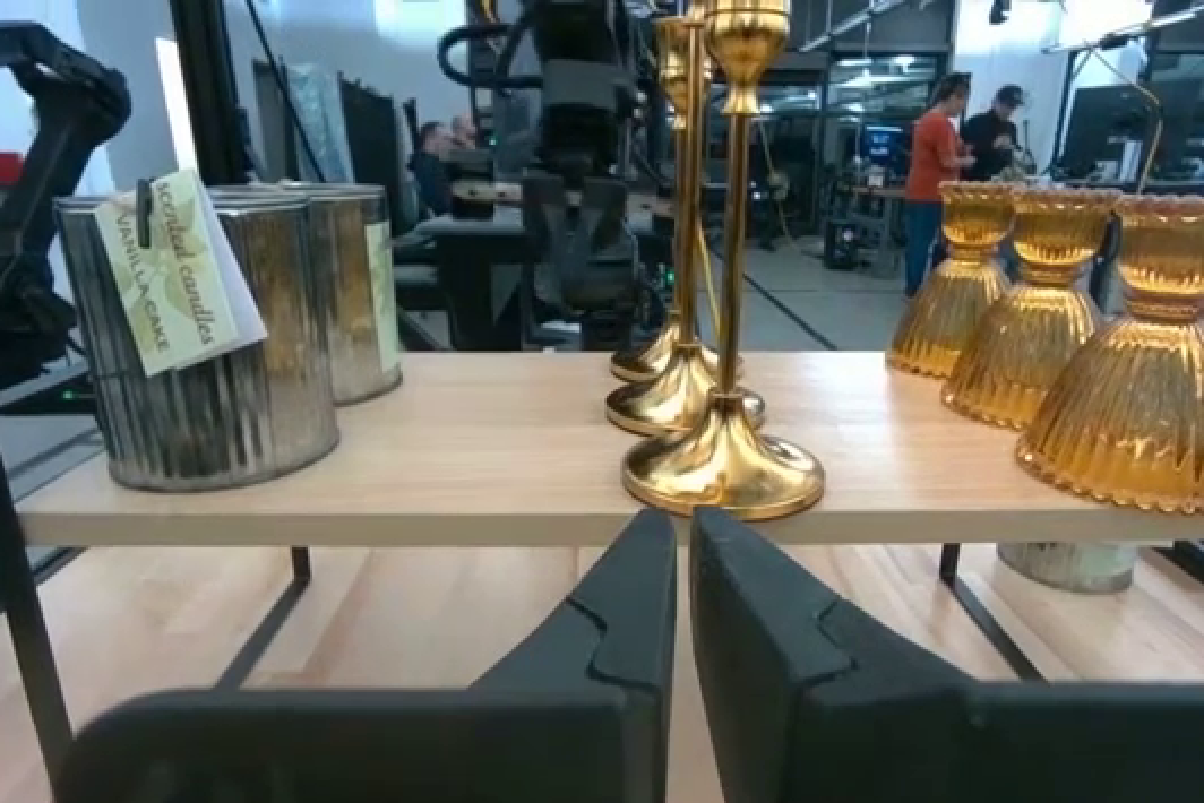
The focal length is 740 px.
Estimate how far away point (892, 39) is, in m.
4.40
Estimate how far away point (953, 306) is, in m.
0.36
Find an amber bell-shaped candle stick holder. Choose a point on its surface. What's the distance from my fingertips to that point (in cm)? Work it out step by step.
Where the fingertips would meet: at (686, 535), depth ≈ 10.9 cm
Amber bell-shaped candle stick holder: at (1134, 439), depth ≈ 23.5 cm
Forward = object depth - fingertip depth = 23.5 - 10.9 = 12.6 cm
Right of the fingertips ≈ 15.7 cm
Down from the fingertips ≈ -0.9 cm
Total distance = √(forward² + right² + down²) = √(12.6² + 15.7² + (-0.9)²) = 20.2 cm
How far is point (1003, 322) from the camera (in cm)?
30.8
